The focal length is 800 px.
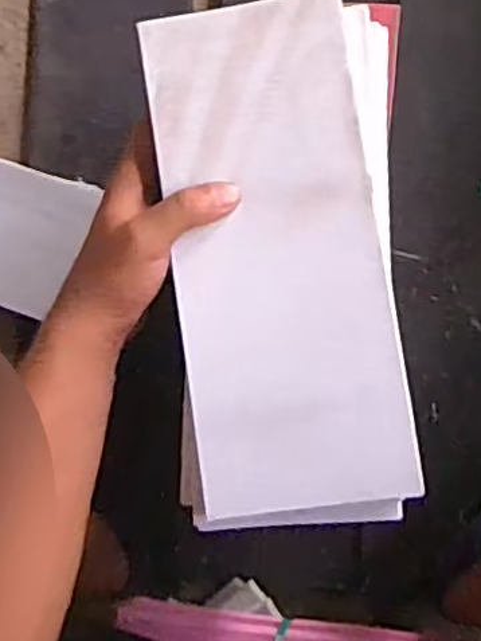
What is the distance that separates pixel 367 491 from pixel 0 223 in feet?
1.731

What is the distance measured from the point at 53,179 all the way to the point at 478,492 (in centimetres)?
51.9

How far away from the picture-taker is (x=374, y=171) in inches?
17.49

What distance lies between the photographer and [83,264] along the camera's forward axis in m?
0.477

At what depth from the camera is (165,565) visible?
76.7 cm

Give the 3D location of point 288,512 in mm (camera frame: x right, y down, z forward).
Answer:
(26, 101, 445)

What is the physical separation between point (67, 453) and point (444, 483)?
0.421m

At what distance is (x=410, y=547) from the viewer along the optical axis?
764mm

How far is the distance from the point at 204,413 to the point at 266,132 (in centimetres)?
16.3

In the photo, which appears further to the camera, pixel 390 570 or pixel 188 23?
pixel 390 570

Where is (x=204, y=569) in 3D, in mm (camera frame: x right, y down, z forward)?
(-31, 225, 778)

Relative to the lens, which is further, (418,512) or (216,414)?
(418,512)

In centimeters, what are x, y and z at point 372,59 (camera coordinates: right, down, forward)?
(7.8, -15.4, 45.3)

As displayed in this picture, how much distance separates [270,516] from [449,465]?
0.368 meters

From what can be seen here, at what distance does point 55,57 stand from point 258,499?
0.556 metres

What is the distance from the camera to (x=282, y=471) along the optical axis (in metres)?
0.444

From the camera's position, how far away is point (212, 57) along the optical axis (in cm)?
45.2

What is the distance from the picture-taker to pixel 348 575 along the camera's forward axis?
0.775 m

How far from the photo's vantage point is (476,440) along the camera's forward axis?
2.509 feet

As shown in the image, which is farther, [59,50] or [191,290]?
[59,50]

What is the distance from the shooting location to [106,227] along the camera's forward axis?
1.542 ft
